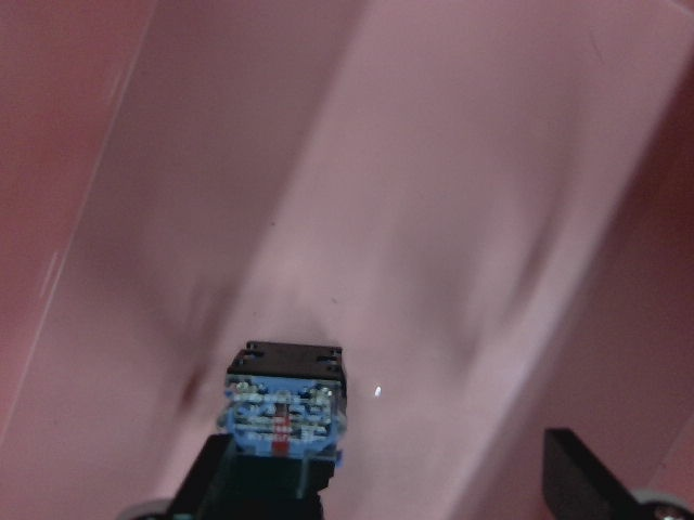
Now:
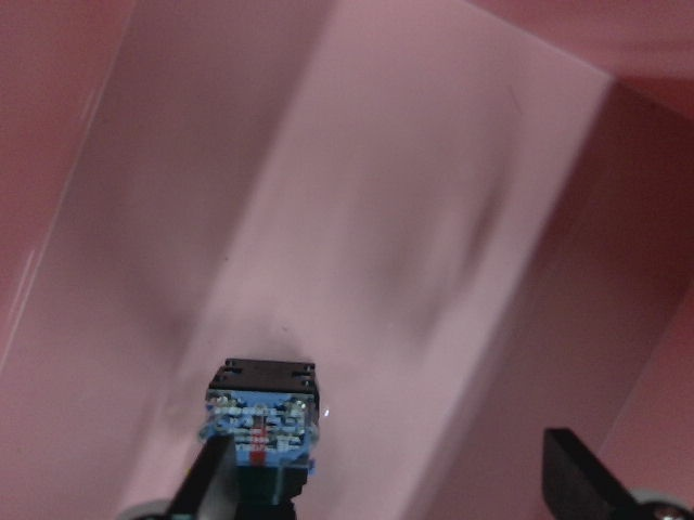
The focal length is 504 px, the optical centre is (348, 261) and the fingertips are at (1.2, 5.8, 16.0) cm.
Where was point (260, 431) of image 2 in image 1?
[283, 420]
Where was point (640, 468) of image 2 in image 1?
out of view
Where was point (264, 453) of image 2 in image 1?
[287, 443]
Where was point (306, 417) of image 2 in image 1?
[332, 406]
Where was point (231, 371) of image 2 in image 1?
[252, 354]
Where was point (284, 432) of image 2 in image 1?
[309, 421]
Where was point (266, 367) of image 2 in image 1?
[289, 351]
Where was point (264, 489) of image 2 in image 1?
[287, 482]
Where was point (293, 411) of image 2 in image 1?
[318, 398]
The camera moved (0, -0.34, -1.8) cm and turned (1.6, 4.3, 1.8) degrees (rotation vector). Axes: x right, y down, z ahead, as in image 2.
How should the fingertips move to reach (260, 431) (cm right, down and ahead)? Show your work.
Same point in image 1: (283, 420)
Lens distortion: small
Without the rotation = (283, 420) rotated by (-1.6, -4.3, -1.8) degrees = (249, 440)
Shift in x = 249 − 260 = -11 px
Pixels from centre = 249 − 348 = -99 px
Depth = (focal length × move right − pixels from centre × move ahead) / shift = (504 × 0 − (-99) × (-1.8)) / (-11) = (0 − 178.2) / (-11) = -178.2 / (-11) = 16.2 cm
Right of the camera = (x − centre x) × depth / focal length = (260 − 348) × 16.2 / 504 = -2.8 cm
Down from the camera = (y − centre y) × depth / focal length = (431 − 261) × 16.2 / 504 = 5.5 cm
Offset = (right, down, depth) − fingertips = (-2.8, 5.5, 16.2) − (1.2, 5.8, 16.0) = (-4.0, -0.3, 0.2) cm
Is that point where the fingertips would close? maybe
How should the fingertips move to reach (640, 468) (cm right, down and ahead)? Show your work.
Same point in image 1: out of view, so can't triangulate
Depth by eye ≈ 18.6 cm
Right of the camera = (x − centre x) × depth / focal length = (640 − 348) × 18.6 / 504 = 10.8 cm
Down from the camera = (y − centre y) × depth / focal length = (468 − 261) × 18.6 / 504 = 7.6 cm
Offset = (right, down, depth) − fingertips = (10.8, 7.6, 18.6) − (1.2, 5.8, 16.0) = (9.6, 1.8, 2.6) cm
Is that point where the fingertips would close? no
